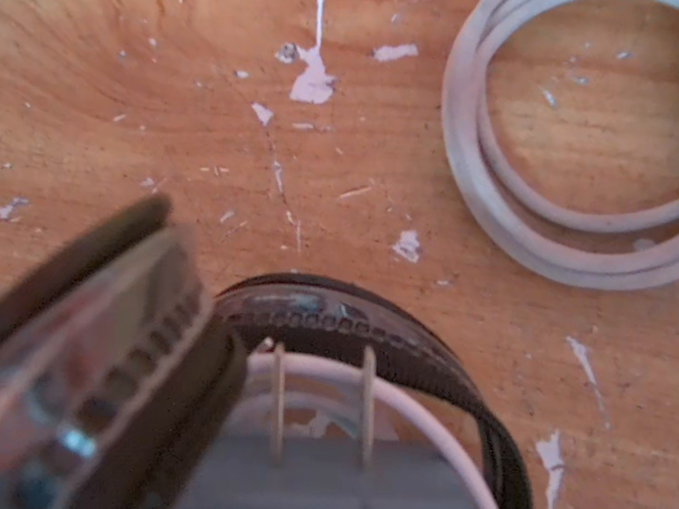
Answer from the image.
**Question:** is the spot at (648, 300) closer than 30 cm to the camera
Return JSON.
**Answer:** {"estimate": true}

